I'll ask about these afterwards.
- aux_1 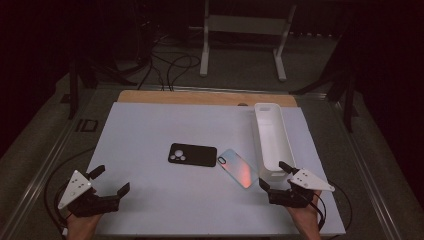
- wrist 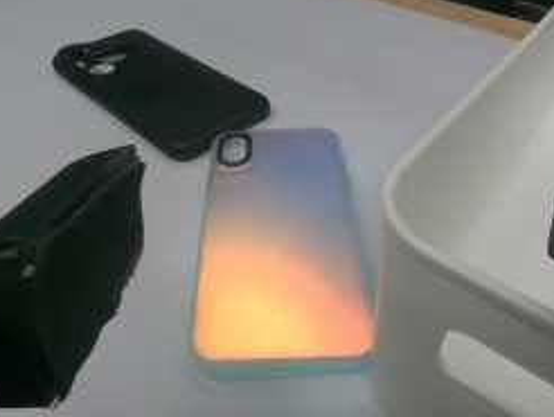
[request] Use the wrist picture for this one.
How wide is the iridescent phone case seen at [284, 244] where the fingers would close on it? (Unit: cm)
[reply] 7.3 cm.
